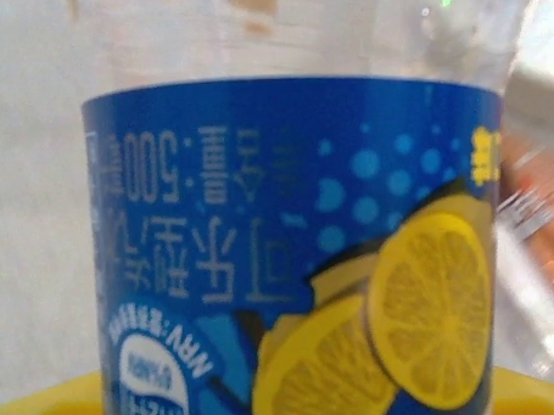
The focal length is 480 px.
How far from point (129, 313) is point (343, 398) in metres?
0.025

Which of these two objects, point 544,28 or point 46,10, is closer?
point 544,28

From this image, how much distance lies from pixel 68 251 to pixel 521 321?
0.226 m

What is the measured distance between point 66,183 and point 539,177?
23.7 centimetres

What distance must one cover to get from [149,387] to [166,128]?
2.8 centimetres

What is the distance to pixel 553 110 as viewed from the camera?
293mm

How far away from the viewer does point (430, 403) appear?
0.051 meters

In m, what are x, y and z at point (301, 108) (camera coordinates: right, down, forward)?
(0.002, -0.010, 0.048)

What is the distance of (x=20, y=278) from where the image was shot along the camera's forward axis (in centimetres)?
22.6

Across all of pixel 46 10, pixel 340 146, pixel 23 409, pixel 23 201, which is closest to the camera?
pixel 340 146

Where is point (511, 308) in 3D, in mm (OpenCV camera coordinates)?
(119, 51, 239)

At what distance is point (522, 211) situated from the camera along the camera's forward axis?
23.1 centimetres

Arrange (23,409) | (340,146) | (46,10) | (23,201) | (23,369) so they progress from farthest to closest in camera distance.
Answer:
(46,10), (23,201), (23,369), (23,409), (340,146)

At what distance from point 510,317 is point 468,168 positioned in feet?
0.718

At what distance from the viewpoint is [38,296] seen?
0.738ft

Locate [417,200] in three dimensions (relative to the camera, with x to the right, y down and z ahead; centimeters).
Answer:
(1.5, -0.1, 5.0)

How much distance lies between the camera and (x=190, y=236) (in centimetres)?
5.0

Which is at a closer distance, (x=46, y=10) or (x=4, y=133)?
(x=4, y=133)

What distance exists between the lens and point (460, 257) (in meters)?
0.053

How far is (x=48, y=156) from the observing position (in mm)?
245

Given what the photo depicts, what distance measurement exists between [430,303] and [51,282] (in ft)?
0.708

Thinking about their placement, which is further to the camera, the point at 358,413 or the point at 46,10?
the point at 46,10

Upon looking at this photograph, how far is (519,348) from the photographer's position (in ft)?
0.784
